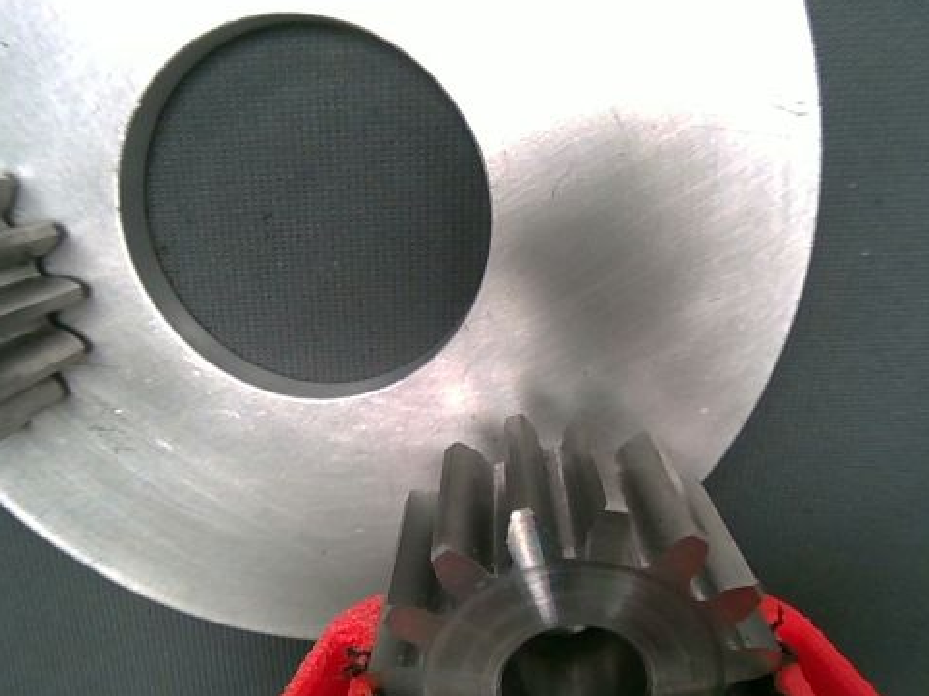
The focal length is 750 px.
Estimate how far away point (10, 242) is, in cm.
8.9
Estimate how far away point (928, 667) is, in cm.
13.2
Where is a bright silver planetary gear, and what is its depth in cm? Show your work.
Location: (524, 588)
Endpoints: (390, 588), (771, 671)
Apparent span = √((771 - 390)² + (671 - 588)²) = 390 px
Physical span ≈ 4.0 cm
Depth = focal length × physical span / apparent span = 750 × 4.0 / 390 = 7.7 cm
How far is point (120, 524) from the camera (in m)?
0.115
